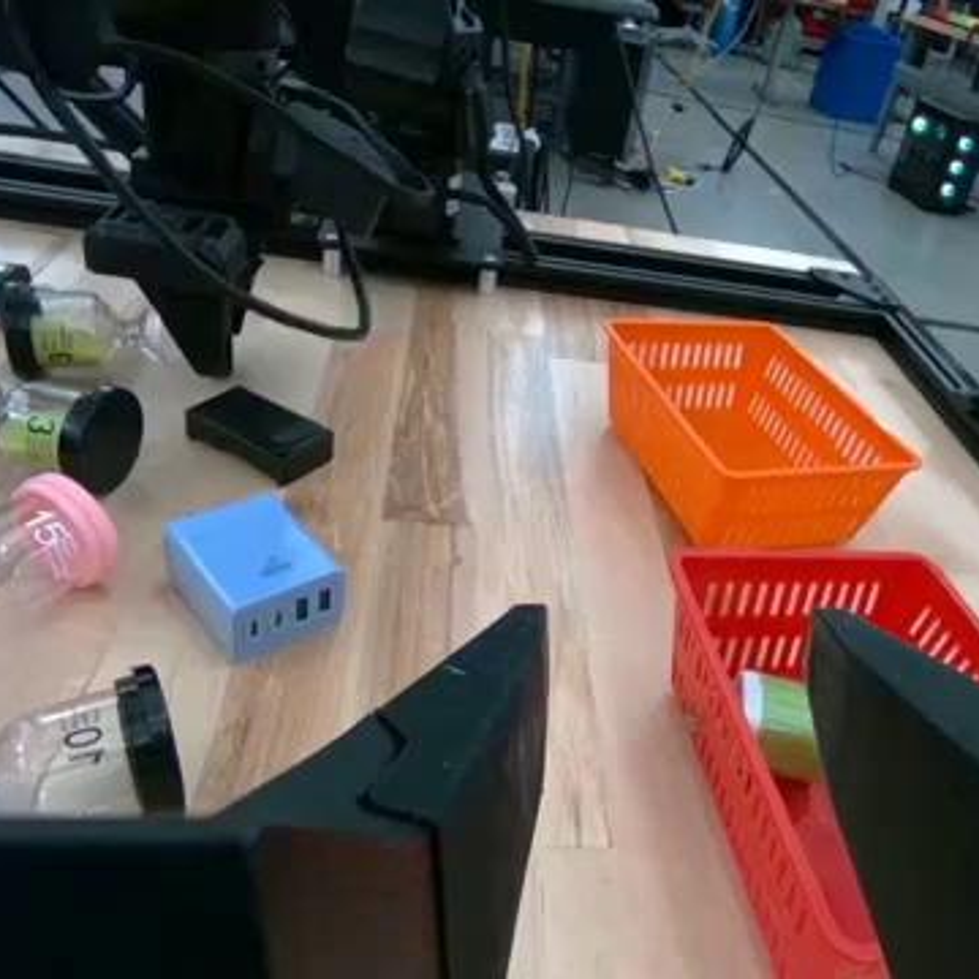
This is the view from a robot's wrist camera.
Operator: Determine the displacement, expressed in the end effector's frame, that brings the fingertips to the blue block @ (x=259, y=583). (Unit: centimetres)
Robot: 13.1 cm left, 8.5 cm down and 18.6 cm forward
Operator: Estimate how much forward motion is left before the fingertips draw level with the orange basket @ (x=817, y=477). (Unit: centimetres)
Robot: about 28.0 cm
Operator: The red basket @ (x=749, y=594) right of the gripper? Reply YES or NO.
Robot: YES
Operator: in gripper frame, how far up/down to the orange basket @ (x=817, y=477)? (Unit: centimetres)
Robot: 7.9 cm down
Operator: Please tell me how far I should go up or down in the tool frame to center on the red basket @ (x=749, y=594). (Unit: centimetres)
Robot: 9.9 cm down
